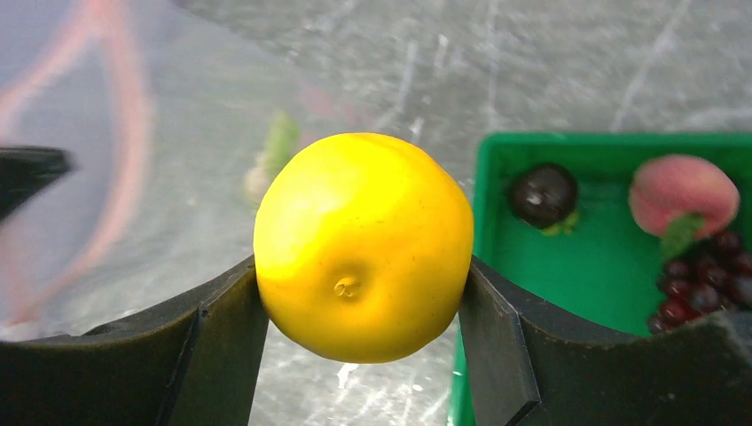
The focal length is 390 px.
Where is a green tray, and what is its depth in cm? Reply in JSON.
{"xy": [588, 270], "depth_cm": 37.3}
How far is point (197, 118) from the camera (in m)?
0.614
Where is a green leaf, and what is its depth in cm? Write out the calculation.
Location: (677, 240)
Edges: (666, 260), (692, 213)
Size in pixels = √((692 − 666)² + (260 − 213)²) = 54 px
Actual size ≈ 4.4 cm
Distance from the camera = focal length × actual size ÷ size in pixels = 390 × 4.4 ÷ 54 = 31.8 cm
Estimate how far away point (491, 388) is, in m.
0.101
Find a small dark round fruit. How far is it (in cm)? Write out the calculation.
Location: (544, 190)
Edges: (530, 168), (557, 222)
Size in pixels = √((557 − 530)² + (222 − 168)²) = 60 px
Actual size ≈ 5.5 cm
Distance from the camera = focal length × actual size ÷ size in pixels = 390 × 5.5 ÷ 60 = 35.8 cm
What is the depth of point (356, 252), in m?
0.104
